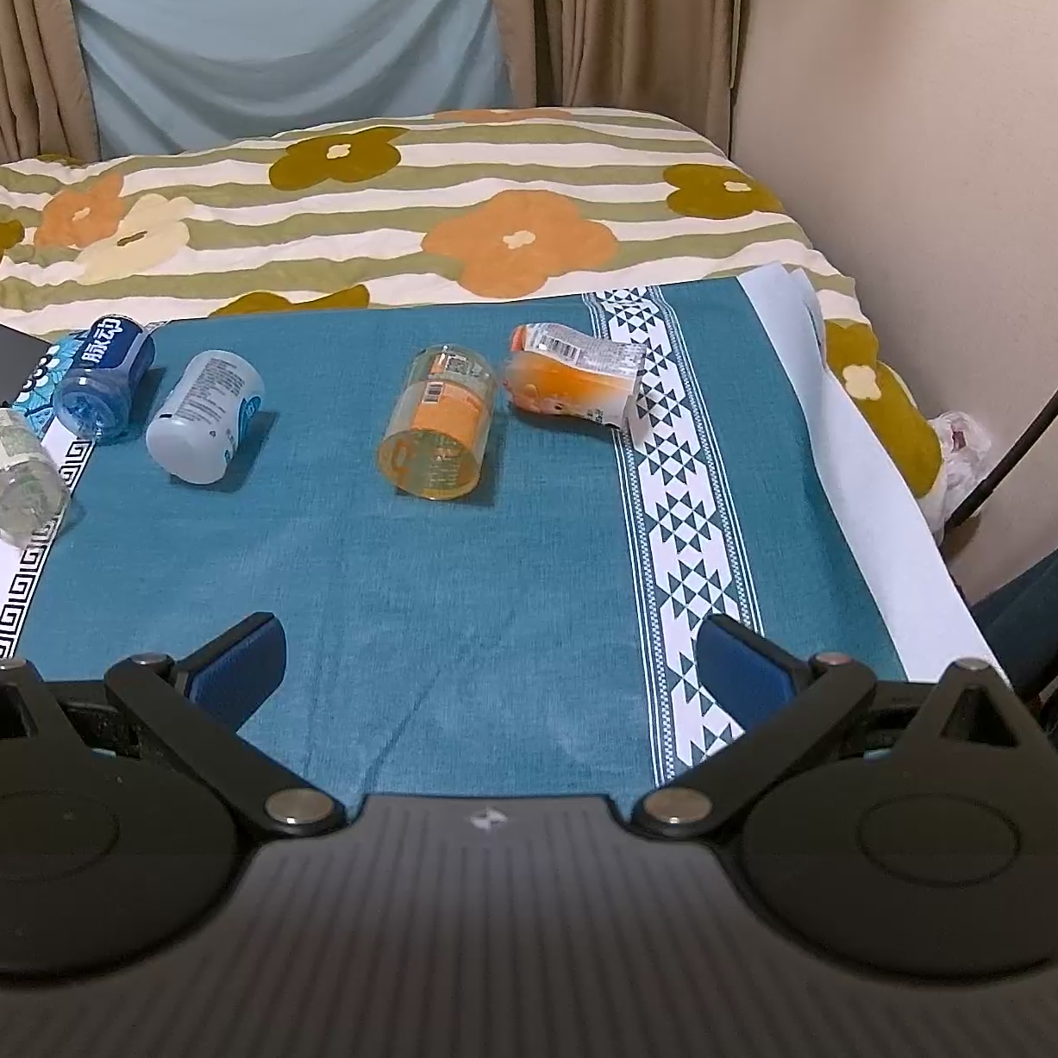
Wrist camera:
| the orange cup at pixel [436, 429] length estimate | 9.4cm. |
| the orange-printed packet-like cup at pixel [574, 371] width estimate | 5.5cm. |
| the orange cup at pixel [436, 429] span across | 5.7cm. |
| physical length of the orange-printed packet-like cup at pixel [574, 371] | 8.1cm. |
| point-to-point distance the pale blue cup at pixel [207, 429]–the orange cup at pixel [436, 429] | 14.8cm. |
